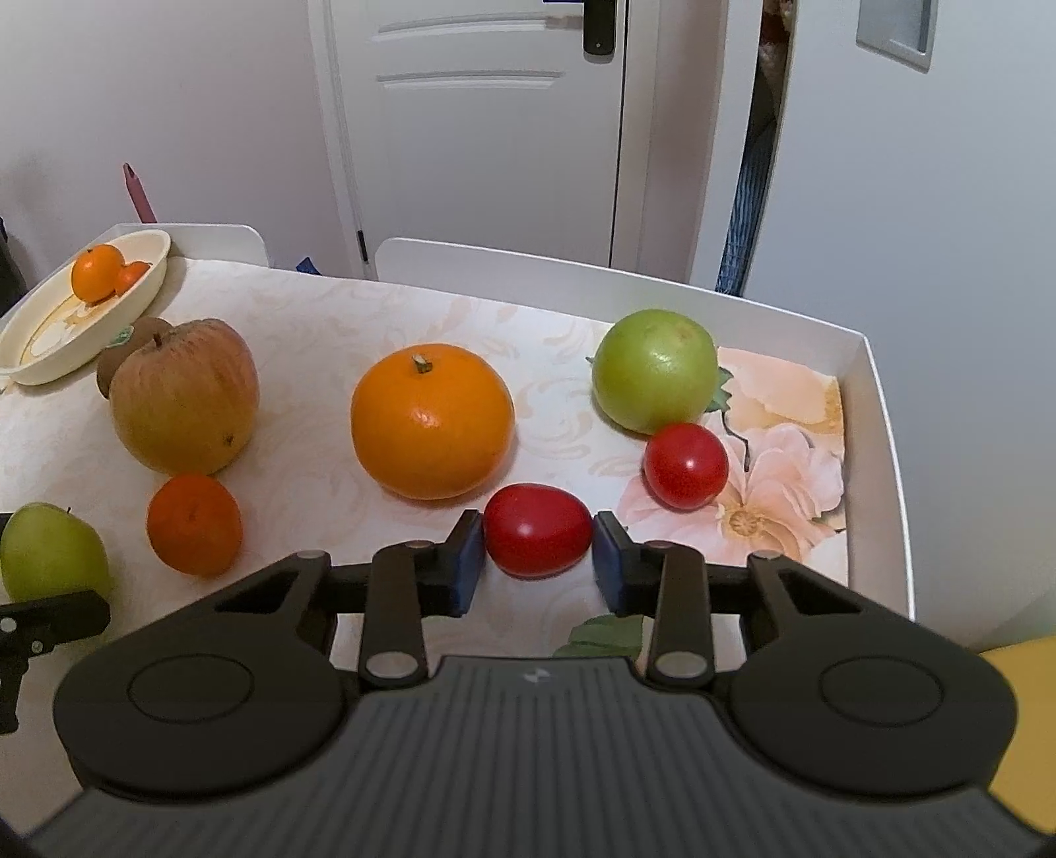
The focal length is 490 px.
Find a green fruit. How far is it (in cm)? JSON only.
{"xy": [654, 362], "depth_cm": 18.4}
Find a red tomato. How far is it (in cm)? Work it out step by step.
Location: (536, 528)
Edge pixels: (537, 484), (537, 577)
Size in pixels = 577 - 484 = 93 px
Physical size ≈ 2.7 cm
Depth = focal length × physical size / size in pixels = 490 × 2.7 / 93 = 14.2 cm
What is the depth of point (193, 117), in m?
0.75
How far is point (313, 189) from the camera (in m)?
1.21
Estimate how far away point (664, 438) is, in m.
0.18
